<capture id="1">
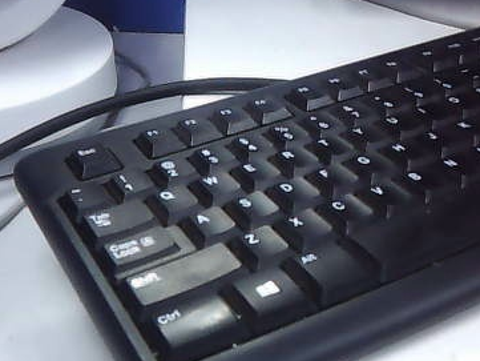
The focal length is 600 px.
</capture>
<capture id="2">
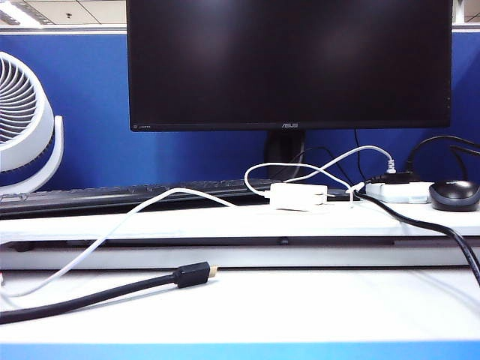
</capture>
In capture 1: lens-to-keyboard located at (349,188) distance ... 23.0 cm
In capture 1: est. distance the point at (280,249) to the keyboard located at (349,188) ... 4.4 cm
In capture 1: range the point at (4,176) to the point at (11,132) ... 2.7 cm
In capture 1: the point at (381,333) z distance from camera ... 18.6 cm
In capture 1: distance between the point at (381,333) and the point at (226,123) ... 11.5 cm
